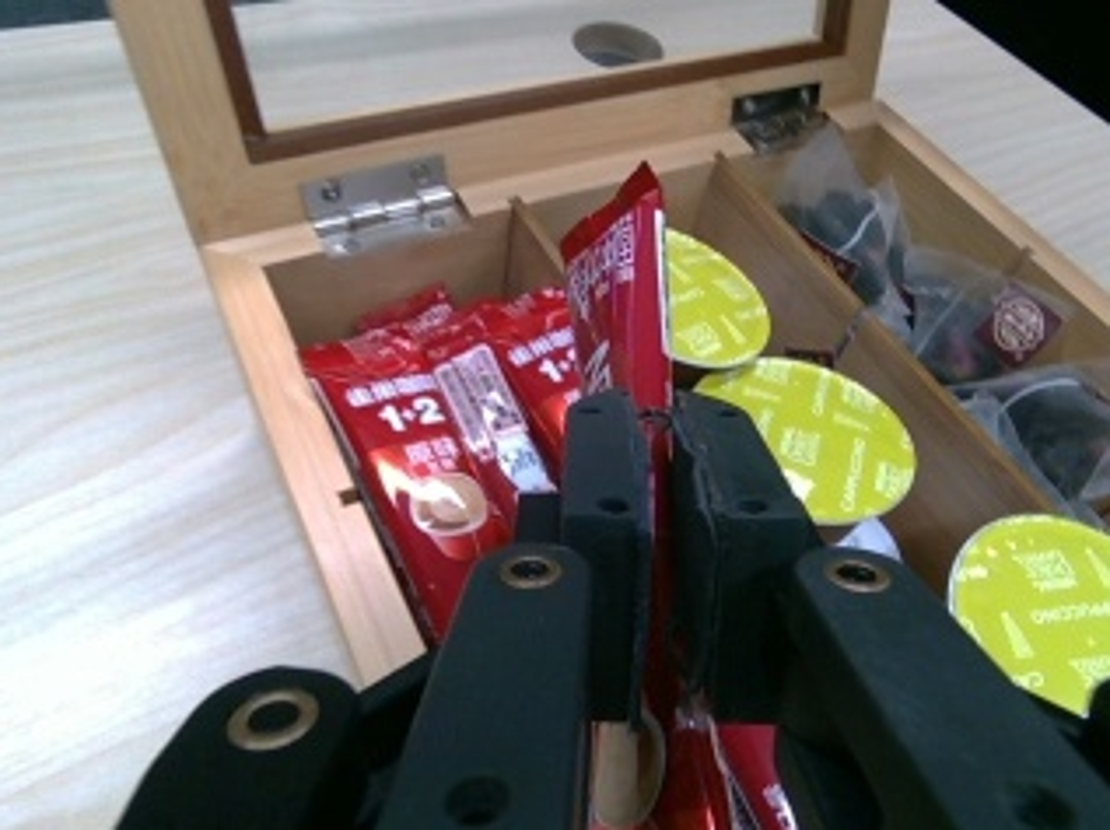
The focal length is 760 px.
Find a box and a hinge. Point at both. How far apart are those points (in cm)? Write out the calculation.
Box: at (540, 145), depth ≈ 21.3 cm
Hinge: at (379, 204), depth ≈ 19.8 cm
Difference across the image ≈ 4.6 cm
Depth difference = 21.3 - 19.8 = 1.5 cm
Total distance = √(difference across the image² + depth difference²) = √(4.6² + 1.5²) = 4.8 cm
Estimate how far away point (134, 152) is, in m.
0.305
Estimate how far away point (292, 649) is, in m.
0.202
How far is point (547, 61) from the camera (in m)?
0.384
